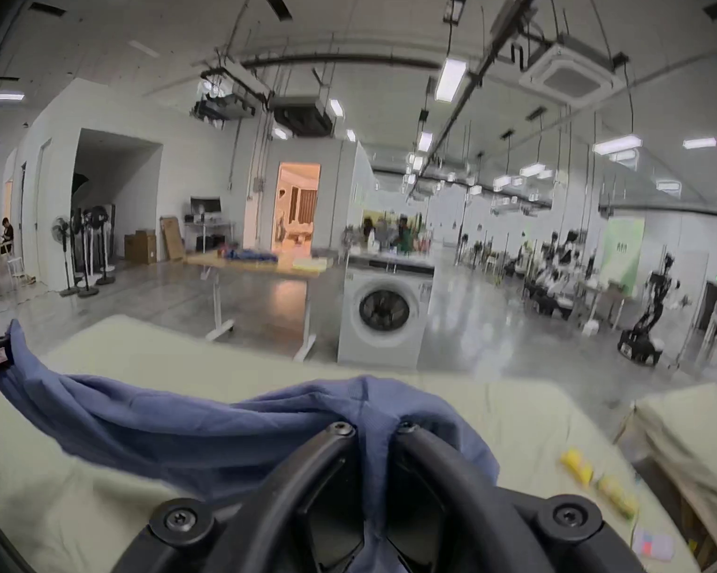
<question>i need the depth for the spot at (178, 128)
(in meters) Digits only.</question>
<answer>3.95</answer>
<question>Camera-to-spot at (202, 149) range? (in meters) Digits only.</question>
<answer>4.81</answer>
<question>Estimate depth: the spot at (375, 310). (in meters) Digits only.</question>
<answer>1.89</answer>
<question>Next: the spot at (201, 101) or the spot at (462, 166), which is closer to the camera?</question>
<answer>spot at (201, 101)</answer>
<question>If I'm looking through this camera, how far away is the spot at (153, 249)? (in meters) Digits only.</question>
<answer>4.11</answer>
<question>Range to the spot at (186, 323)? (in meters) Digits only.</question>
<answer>2.26</answer>
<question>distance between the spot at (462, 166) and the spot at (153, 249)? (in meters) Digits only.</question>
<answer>8.27</answer>
